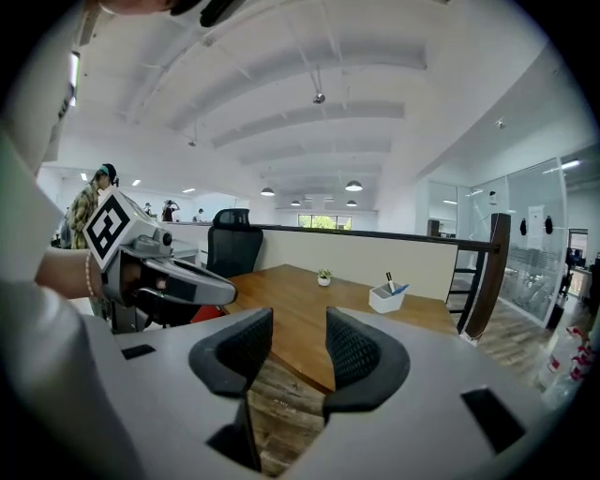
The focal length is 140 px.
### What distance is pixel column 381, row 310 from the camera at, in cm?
Pixel column 381, row 310 sits about 44.9 cm away.

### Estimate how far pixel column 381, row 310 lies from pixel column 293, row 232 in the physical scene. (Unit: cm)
Close to 75.7 cm.

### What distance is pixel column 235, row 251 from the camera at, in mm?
1057 mm.

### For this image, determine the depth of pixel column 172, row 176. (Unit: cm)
Maybe 330.2 cm.

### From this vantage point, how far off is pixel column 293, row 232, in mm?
Roughly 1050 mm from the viewpoint.

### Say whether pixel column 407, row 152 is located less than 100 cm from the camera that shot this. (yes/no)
no

